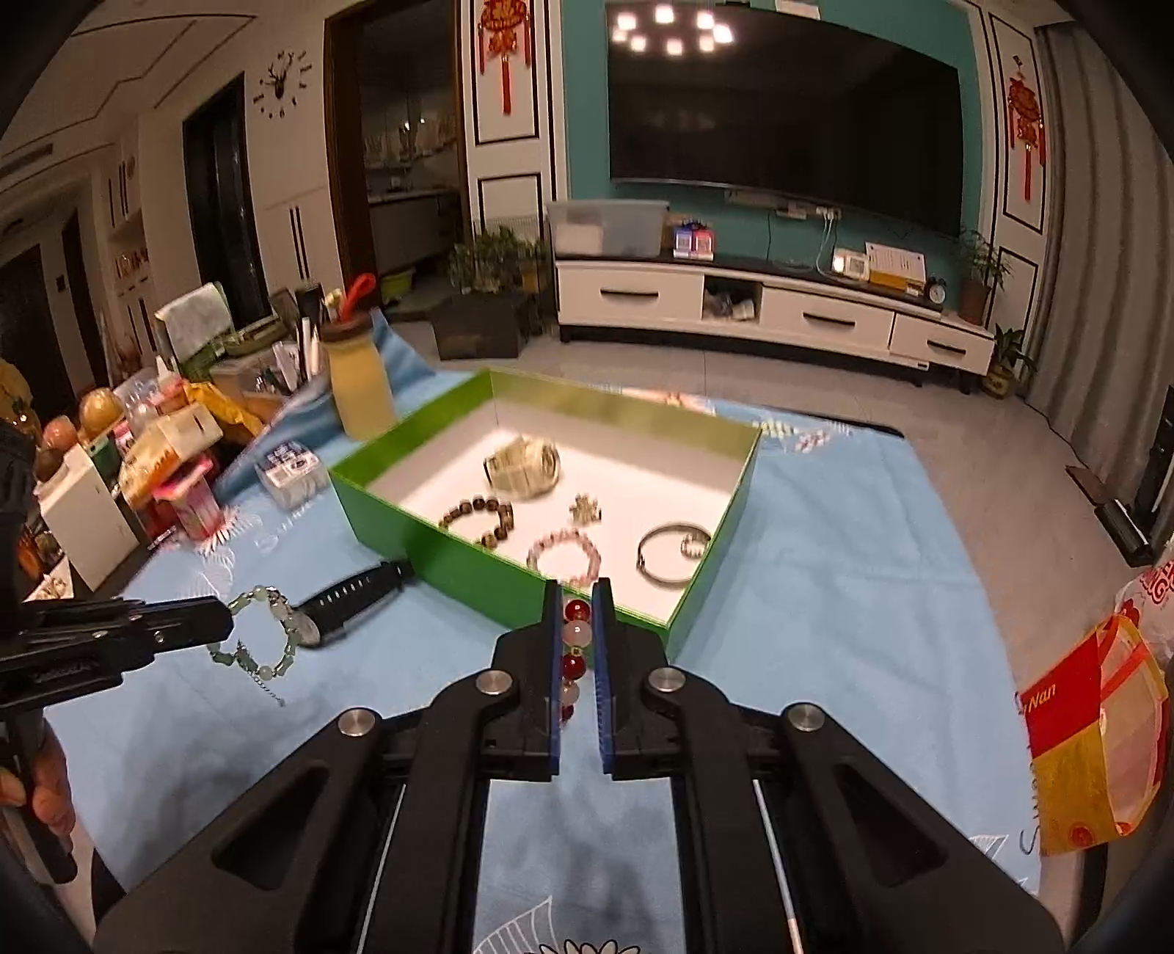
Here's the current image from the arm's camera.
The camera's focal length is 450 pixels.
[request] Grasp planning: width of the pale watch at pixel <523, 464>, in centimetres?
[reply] 6.6 cm.
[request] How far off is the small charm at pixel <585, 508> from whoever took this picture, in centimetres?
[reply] 35.9 cm.
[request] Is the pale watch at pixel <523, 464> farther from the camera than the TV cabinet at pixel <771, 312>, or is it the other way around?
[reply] The TV cabinet.
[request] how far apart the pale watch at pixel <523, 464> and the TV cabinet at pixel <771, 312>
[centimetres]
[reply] 163.6 cm.
